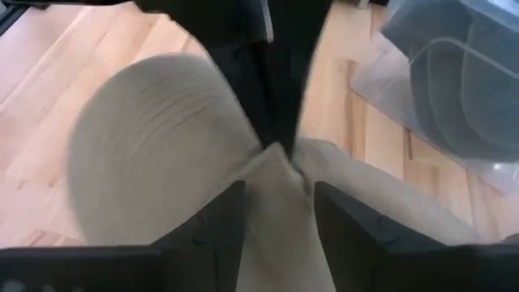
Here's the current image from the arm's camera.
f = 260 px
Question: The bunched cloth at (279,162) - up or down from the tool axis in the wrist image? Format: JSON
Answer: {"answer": "up"}

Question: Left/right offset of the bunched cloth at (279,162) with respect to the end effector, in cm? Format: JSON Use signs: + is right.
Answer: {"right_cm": -0.2}

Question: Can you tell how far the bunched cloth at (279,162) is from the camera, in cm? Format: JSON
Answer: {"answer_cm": 11.0}

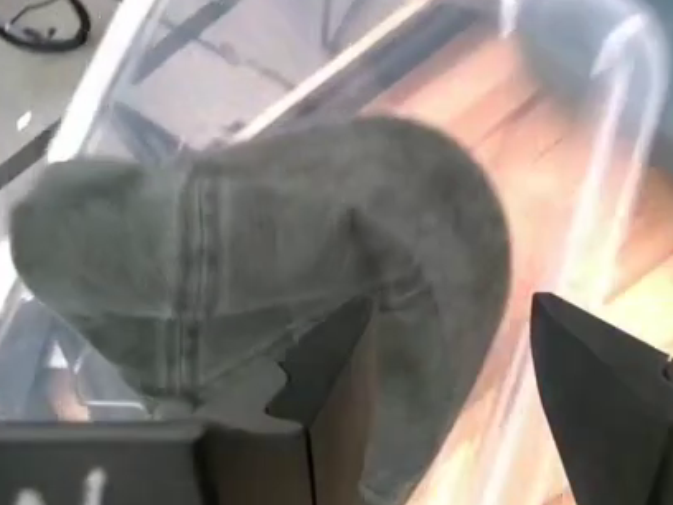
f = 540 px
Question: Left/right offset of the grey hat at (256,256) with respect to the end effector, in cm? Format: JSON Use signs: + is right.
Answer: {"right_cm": -5.0}

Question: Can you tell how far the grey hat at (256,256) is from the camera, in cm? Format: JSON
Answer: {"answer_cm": 14.1}

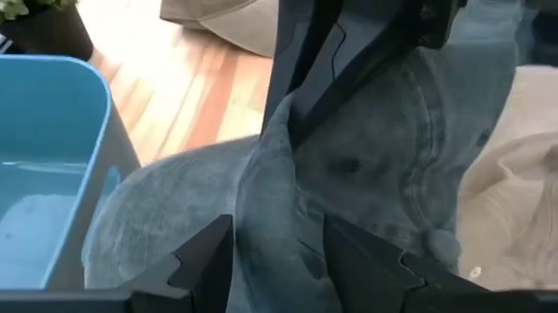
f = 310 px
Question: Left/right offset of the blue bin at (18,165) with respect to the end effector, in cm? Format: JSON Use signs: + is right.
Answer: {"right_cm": -24.1}

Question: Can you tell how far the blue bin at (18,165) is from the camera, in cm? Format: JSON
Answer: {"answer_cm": 30.5}

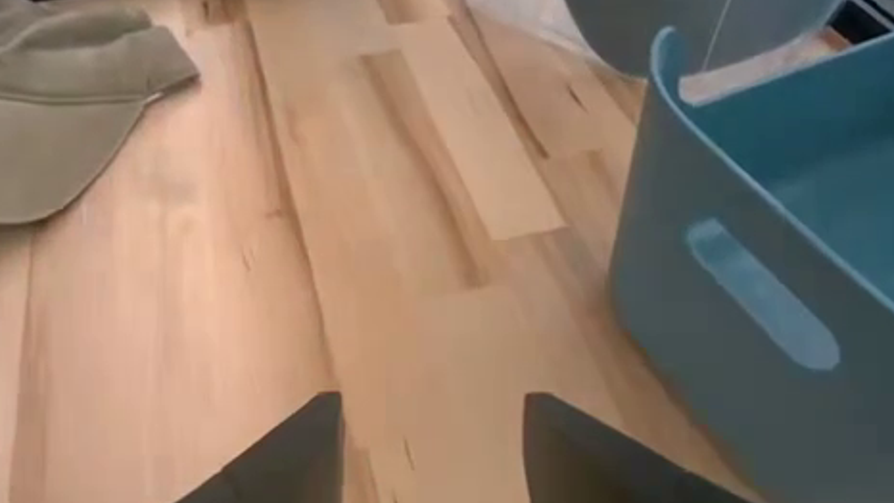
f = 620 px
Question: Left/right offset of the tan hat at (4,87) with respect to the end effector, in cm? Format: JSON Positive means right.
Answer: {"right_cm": -21.1}

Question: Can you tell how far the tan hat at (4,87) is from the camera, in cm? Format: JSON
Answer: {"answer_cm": 32.5}

